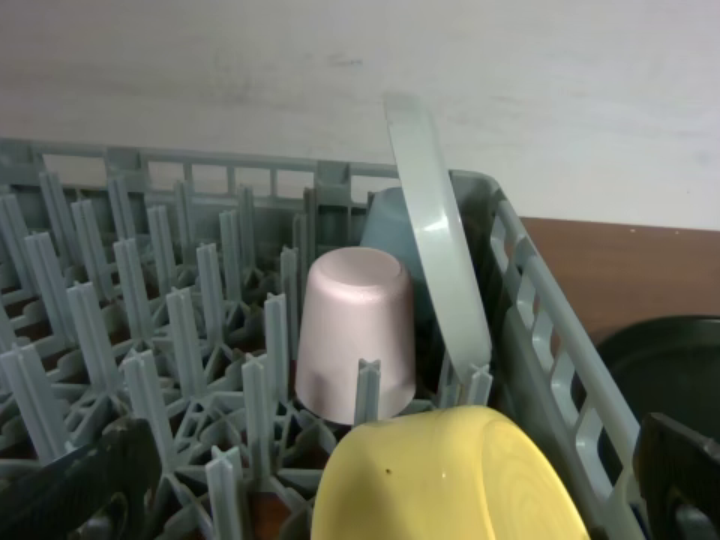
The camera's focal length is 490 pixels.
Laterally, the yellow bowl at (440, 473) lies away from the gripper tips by 1.3 cm to the right.
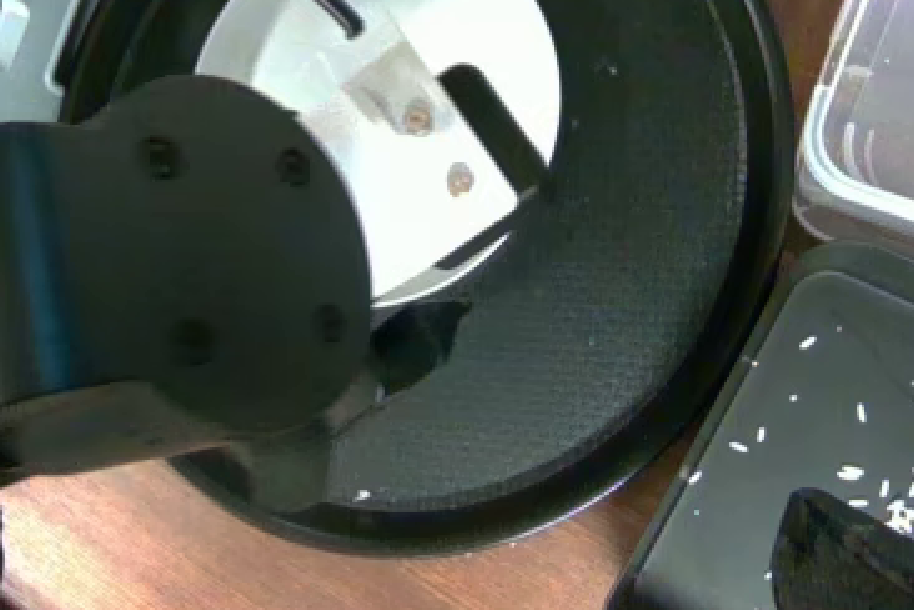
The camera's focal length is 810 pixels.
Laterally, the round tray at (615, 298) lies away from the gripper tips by 10.0 cm to the right.
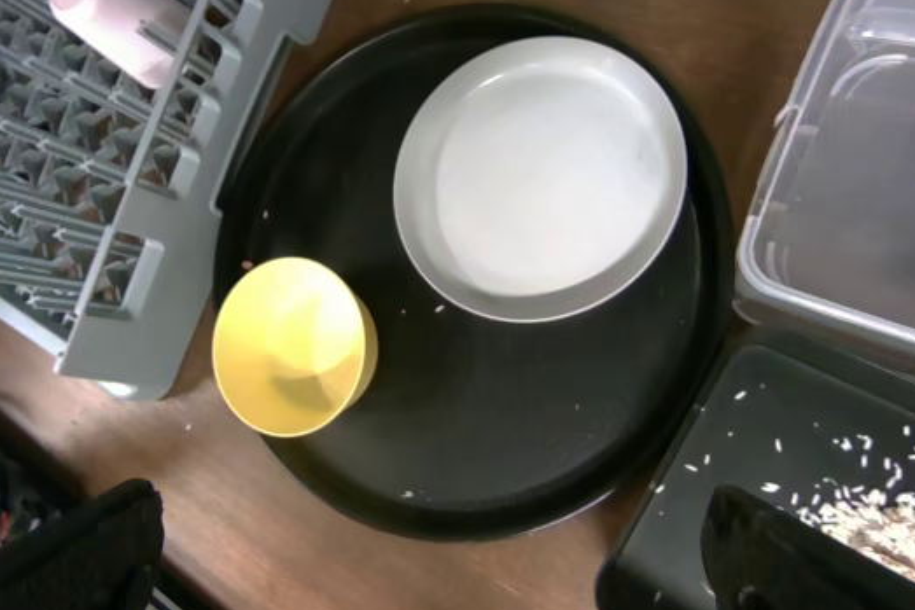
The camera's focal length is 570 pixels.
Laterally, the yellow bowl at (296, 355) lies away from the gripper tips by 10.2 cm to the left.
